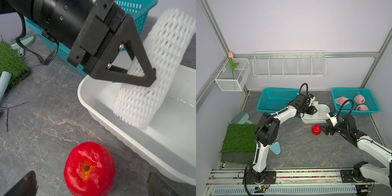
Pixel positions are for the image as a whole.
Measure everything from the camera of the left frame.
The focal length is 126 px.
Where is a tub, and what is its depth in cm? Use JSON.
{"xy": [191, 134], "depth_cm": 21.4}
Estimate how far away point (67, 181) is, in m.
0.157
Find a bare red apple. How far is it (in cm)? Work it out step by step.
Position in the image: (89, 172)
Endpoints: (65, 163), (114, 179)
Size in pixels = √((114 − 65)² + (179 − 163)²) = 52 px
Physical size ≈ 6.4 cm
Depth = focal length × physical size ÷ size in pixels = 126 × 6.4 ÷ 52 = 15.5 cm
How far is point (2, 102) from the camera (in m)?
0.376
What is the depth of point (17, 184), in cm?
7.9
